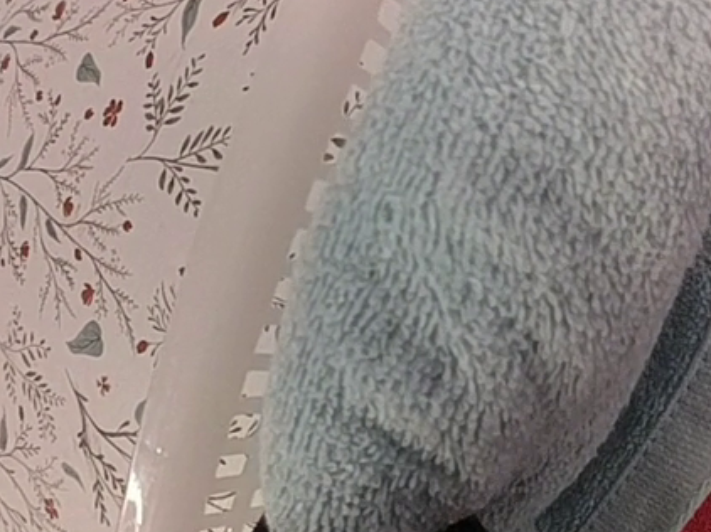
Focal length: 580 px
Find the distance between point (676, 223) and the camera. 7.2 centimeters
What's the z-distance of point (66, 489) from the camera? 28.6 centimeters
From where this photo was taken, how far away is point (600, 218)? 7.2 centimeters
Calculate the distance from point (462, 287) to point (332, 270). 1.8 centimeters
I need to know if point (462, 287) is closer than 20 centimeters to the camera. yes
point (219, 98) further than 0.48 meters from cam no
